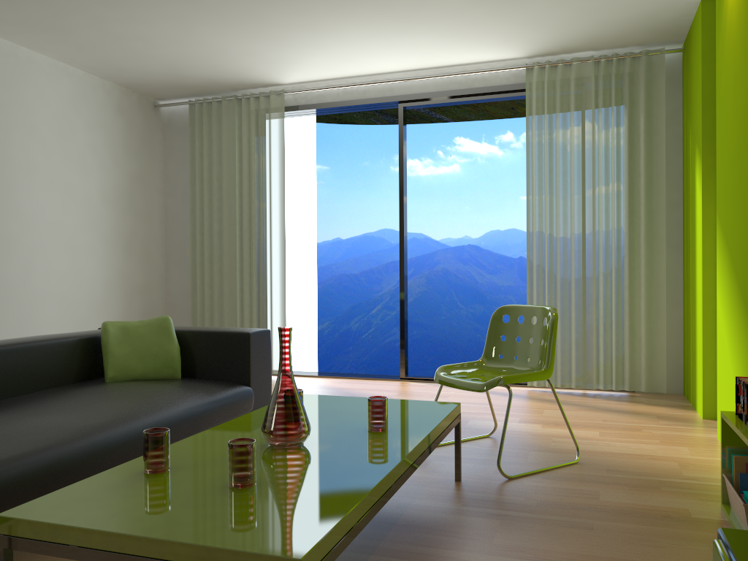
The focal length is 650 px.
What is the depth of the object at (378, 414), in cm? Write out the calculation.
Edge pixels: (377, 395), (377, 432)
True size ≈ 13.7 cm
Size in pixels = 432 - 395 = 37 px
Depth = focal length · true size / size in pixels = 650 · 13.7 / 37 = 240.7 cm
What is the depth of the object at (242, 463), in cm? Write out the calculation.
Edge pixels: (241, 437), (242, 488)
True size ≈ 13.9 cm
Size in pixels = √((242 - 241)² + (488 - 437)²) = 51 px
Depth = focal length · true size / size in pixels = 650 · 13.9 / 51 = 177.2 cm
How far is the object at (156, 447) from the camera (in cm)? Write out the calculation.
Edge pixels: (156, 427), (155, 473)
True size ≈ 13.6 cm
Size in pixels = √((156 - 155)² + (473 - 427)²) = 46 px
Depth = focal length · true size / size in pixels = 650 · 13.6 / 46 = 192.2 cm
